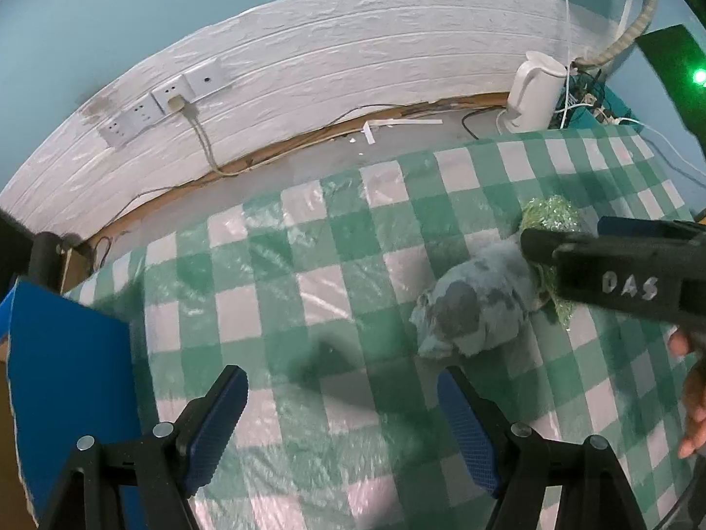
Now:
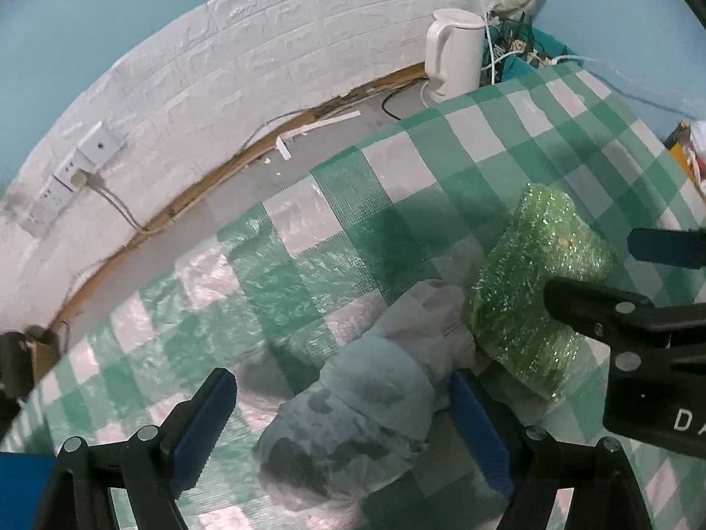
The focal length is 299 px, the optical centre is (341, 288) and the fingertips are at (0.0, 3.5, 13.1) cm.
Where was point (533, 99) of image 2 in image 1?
[598, 146]
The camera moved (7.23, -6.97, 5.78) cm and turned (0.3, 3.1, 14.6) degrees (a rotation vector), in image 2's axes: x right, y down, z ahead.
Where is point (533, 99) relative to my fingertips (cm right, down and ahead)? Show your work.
In image 1: (598, 146)
Lens distortion: too large to triangulate
Depth by eye ≈ 15.7 cm
Right of the camera ≈ 14.6 cm
Down from the camera ≈ -14.3 cm
From the fingertips = (right, down, depth) - fingertips = (14.6, -14.3, 15.7) - (0.0, 3.5, 13.1) = (14.6, -17.8, 2.6) cm
Is that point where the fingertips would close? no
